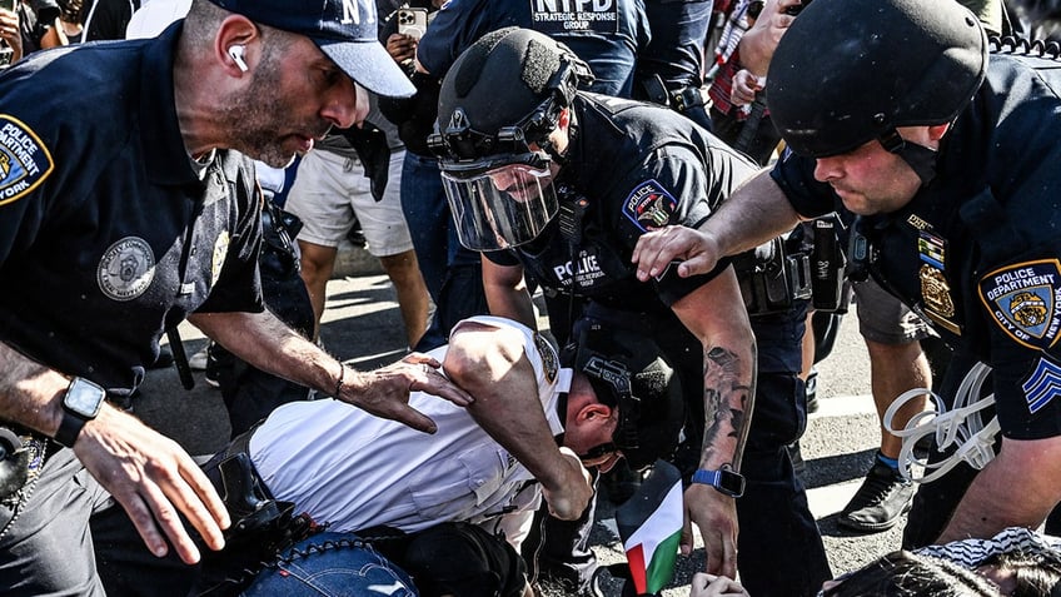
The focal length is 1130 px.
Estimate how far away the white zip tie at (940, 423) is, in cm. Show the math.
Edge pixels: (886, 431), (993, 393)
Physical span ≈ 27.8 cm
Apparent span = √((993 - 886)² + (431 - 393)²) = 114 px
Distance = focal length × physical span / apparent span = 1130 × 27.8 / 114 = 275.6 cm
